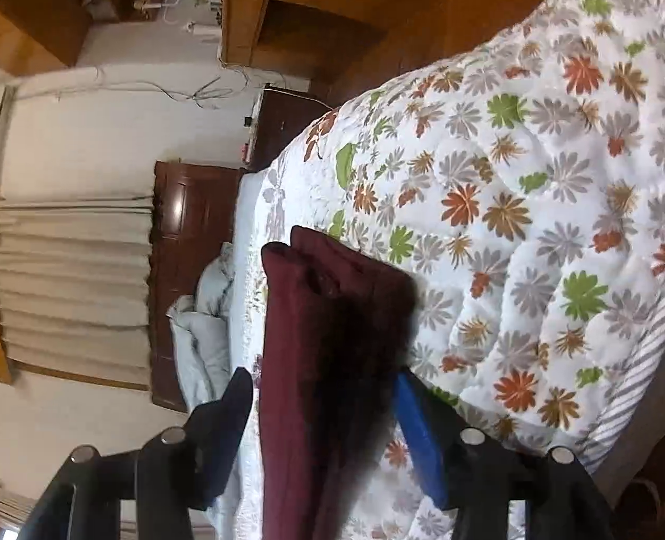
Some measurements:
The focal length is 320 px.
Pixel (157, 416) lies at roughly 2.03 meters from the camera.
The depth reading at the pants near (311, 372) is 0.11 meters.
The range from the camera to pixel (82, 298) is 1.63 meters.
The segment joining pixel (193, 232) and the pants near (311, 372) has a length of 1.93 meters.
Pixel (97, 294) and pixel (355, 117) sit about 2.14 meters from each other.
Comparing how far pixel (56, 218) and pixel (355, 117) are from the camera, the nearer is pixel (355, 117).
